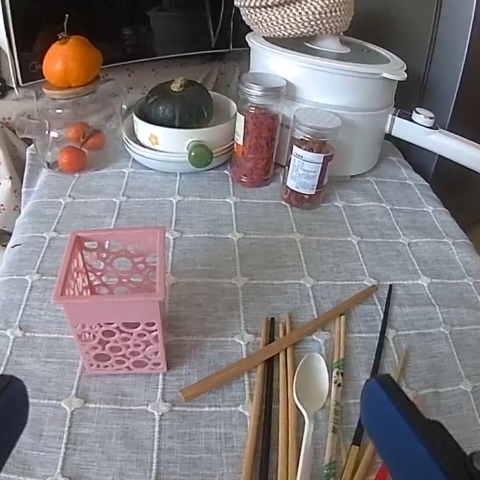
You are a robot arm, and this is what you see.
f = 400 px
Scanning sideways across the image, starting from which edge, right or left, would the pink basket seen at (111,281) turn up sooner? Left.
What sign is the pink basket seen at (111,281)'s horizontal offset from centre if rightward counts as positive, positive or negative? Negative.
